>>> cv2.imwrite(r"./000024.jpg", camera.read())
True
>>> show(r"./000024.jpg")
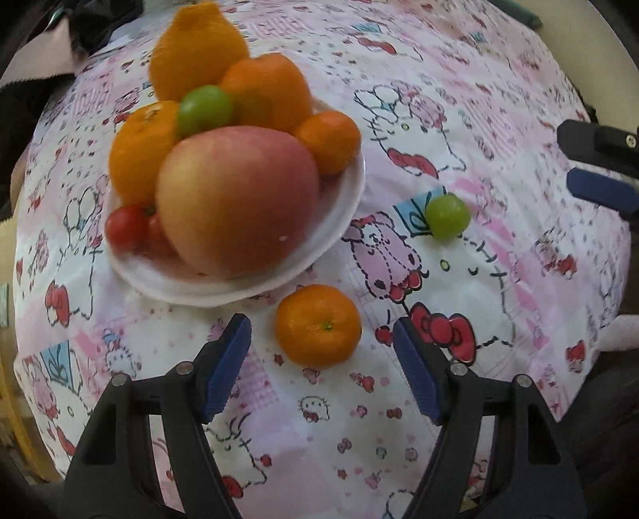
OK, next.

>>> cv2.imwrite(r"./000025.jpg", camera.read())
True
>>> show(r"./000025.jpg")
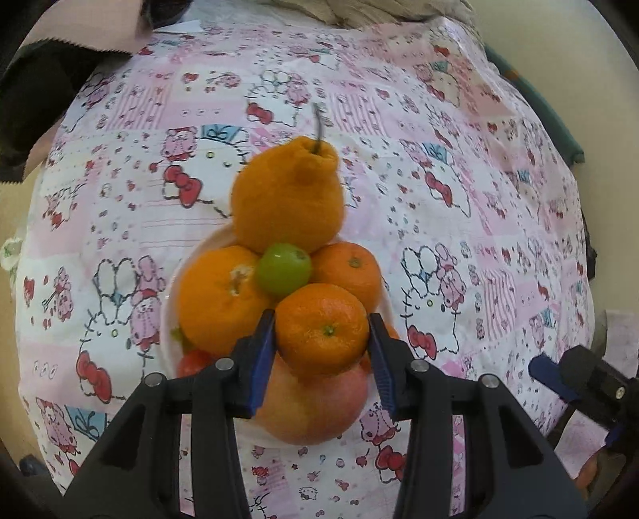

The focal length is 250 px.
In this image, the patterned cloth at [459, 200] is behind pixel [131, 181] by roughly 13.0 centimetres.
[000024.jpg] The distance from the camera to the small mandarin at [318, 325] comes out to 11.1 centimetres.
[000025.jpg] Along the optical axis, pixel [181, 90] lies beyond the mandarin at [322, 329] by 15.5 centimetres.
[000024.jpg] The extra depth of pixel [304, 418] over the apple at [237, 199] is 3.4 centimetres.
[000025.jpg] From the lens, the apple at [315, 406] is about 11.8 centimetres away.
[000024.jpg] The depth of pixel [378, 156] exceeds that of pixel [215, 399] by 12.2 centimetres.
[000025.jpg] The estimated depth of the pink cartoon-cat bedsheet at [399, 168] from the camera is 31.6 centimetres.
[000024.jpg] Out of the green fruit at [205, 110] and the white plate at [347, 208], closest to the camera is the green fruit.
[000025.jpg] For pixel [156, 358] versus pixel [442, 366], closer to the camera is pixel [156, 358].
